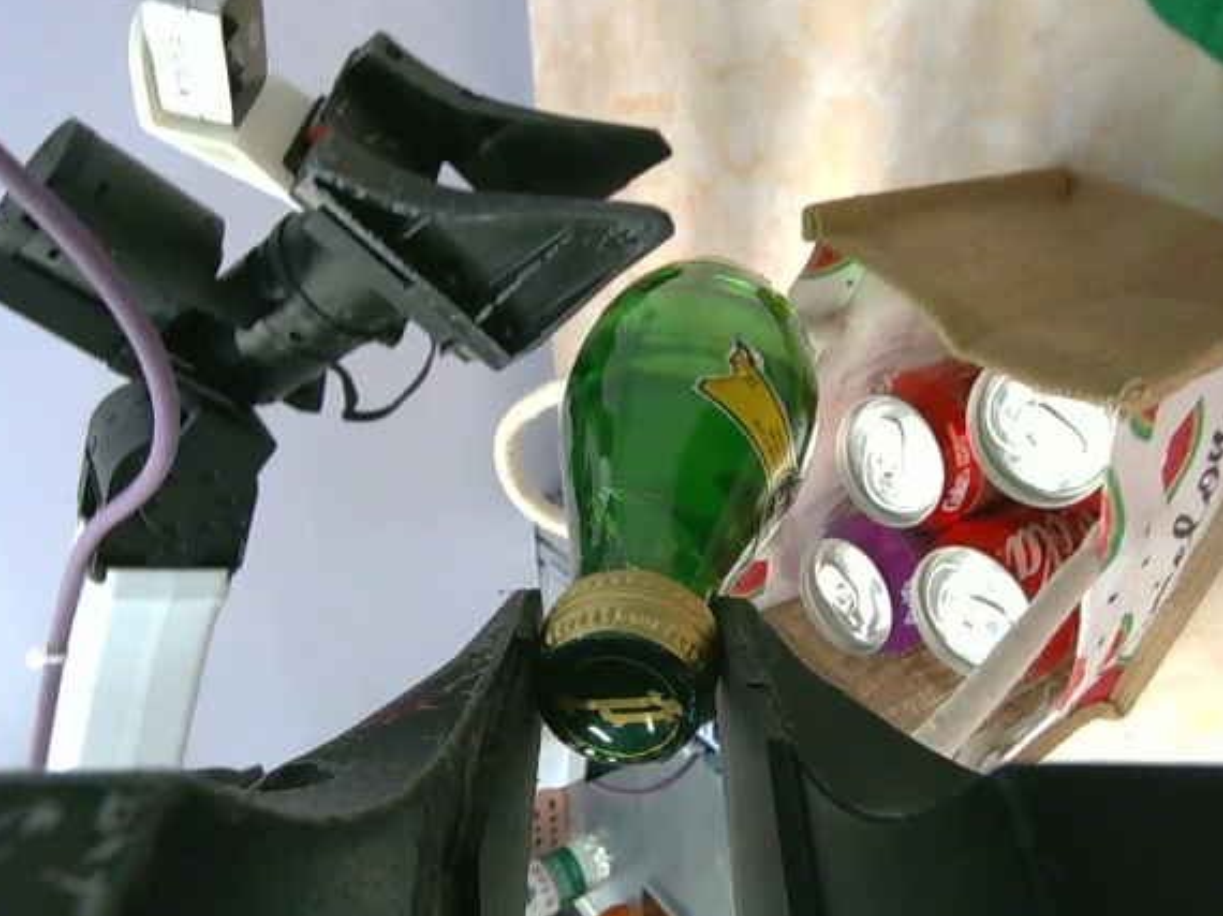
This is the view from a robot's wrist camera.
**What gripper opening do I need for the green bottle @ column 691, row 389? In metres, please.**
Something like 0.045 m.

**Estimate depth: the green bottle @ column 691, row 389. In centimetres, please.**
17.3 cm from the camera.

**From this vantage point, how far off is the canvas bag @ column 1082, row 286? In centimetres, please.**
Somewhere near 29.5 cm.

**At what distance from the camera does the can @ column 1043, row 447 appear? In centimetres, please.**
Maybe 27.8 cm.

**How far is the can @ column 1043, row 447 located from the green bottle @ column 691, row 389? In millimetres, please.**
160 mm

